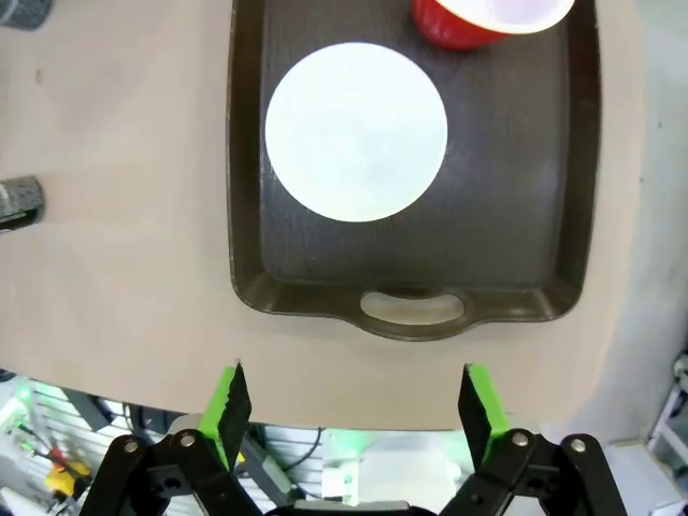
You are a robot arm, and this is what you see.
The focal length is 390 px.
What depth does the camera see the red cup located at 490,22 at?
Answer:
0.157 meters
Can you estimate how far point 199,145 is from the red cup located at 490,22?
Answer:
0.234 meters
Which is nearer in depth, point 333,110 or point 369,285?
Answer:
point 333,110
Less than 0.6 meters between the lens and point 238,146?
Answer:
yes
